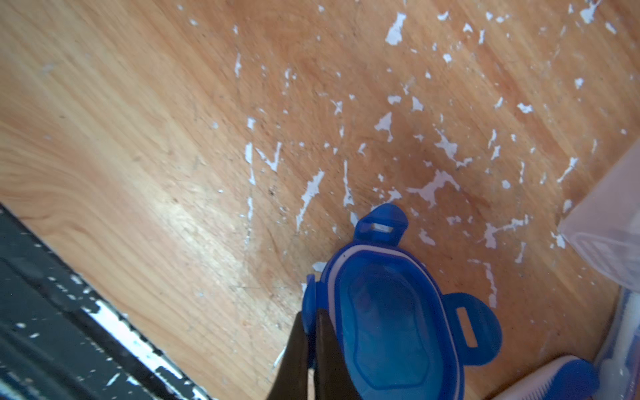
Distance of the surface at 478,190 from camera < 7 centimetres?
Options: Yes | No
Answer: No
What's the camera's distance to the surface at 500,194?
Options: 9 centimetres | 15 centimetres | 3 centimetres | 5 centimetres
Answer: 15 centimetres
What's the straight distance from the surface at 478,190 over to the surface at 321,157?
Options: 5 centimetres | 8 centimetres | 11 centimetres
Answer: 11 centimetres
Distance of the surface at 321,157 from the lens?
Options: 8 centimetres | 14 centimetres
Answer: 14 centimetres
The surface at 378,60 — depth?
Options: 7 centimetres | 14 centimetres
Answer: 14 centimetres
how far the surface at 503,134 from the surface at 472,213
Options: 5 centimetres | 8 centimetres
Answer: 5 centimetres
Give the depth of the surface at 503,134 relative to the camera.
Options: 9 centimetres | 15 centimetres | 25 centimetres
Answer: 15 centimetres
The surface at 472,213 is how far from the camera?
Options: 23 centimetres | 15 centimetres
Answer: 15 centimetres
